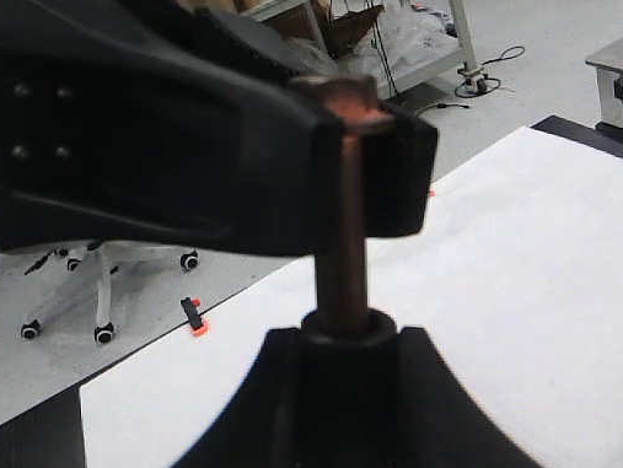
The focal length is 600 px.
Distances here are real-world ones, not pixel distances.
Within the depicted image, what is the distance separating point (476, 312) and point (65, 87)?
0.454 meters

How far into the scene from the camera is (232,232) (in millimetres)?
94

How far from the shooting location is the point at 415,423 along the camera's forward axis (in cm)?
9.3

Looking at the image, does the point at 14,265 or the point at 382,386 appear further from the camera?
the point at 14,265

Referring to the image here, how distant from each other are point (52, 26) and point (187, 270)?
1953 millimetres

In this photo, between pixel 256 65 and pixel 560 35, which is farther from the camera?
pixel 560 35

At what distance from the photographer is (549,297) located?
49.2 cm

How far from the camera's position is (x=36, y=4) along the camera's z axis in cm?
9.8

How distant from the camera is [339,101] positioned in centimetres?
9.2

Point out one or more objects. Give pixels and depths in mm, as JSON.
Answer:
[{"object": "dark sleeve", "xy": [345, 375], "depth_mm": 106}, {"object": "bolt", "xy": [343, 234], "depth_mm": 100}]

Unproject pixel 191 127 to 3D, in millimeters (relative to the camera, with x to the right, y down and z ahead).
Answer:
(-19, -17, 94)

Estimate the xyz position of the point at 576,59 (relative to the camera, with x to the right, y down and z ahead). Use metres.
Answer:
(0.985, -0.647, 2.176)

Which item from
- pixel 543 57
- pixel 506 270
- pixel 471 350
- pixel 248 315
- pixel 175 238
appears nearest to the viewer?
pixel 175 238

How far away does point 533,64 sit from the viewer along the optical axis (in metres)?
2.273

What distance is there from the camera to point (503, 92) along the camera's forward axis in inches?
86.01

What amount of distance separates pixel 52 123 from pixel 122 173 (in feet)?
0.050

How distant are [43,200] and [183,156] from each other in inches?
1.15

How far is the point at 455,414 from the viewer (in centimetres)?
8.7
